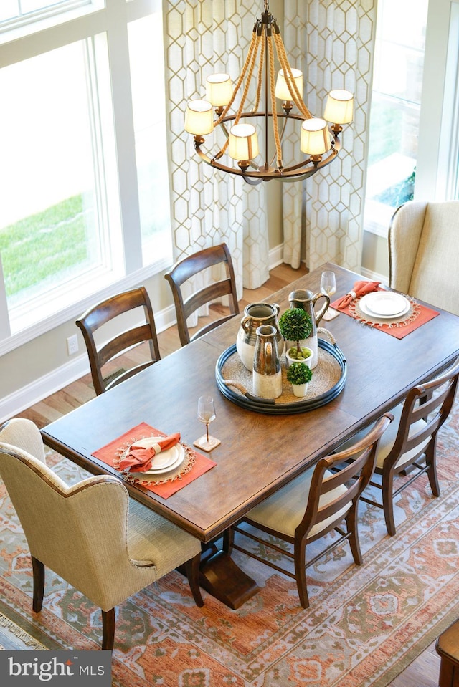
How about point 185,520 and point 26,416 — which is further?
point 26,416

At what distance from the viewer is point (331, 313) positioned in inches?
162

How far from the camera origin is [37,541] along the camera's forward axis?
3.15m

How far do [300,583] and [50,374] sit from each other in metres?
2.08

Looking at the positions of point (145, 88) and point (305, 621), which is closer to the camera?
point (305, 621)

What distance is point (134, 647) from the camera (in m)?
3.35

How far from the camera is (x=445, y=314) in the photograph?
4.12 metres

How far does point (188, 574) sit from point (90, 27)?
8.97ft

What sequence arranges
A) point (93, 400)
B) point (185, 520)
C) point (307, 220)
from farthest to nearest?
point (307, 220) → point (93, 400) → point (185, 520)

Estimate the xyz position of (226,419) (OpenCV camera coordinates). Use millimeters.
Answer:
(-10, 313, 3459)

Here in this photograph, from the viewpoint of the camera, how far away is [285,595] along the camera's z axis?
3570mm

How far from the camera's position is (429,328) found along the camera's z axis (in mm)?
4004

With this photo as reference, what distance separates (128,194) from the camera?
190 inches

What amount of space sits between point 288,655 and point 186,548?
0.60 metres

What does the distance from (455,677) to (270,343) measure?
138 cm

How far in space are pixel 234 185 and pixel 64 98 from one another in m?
1.23

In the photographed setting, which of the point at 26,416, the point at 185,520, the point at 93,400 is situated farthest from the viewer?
the point at 26,416

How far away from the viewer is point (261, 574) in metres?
3.67

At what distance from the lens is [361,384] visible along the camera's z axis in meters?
3.62

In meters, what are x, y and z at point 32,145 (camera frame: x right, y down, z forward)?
(-1.04, -1.04, 4.42)

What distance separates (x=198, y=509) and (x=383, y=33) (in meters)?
3.39

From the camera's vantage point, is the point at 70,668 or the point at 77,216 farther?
the point at 77,216

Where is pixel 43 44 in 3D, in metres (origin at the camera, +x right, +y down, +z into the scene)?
(-0.90, -1.45, 4.07)
